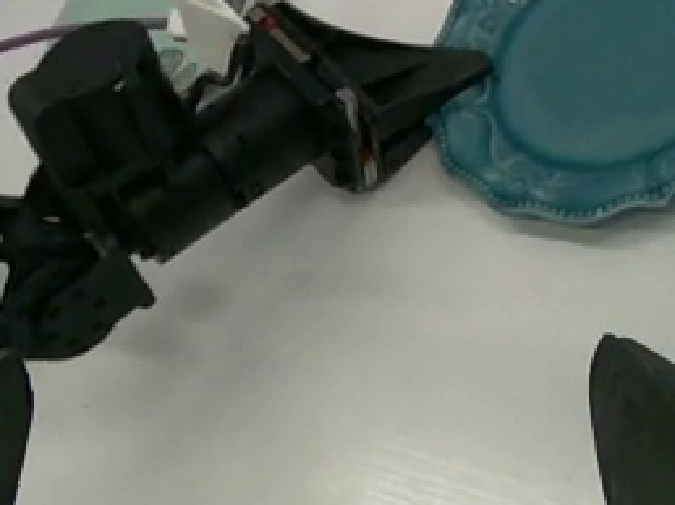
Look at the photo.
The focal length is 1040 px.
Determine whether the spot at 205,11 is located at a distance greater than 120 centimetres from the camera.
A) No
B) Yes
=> A
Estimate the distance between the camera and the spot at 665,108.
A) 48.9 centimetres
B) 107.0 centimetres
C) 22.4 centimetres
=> A
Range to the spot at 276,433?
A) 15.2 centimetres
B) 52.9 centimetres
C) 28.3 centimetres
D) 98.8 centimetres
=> B
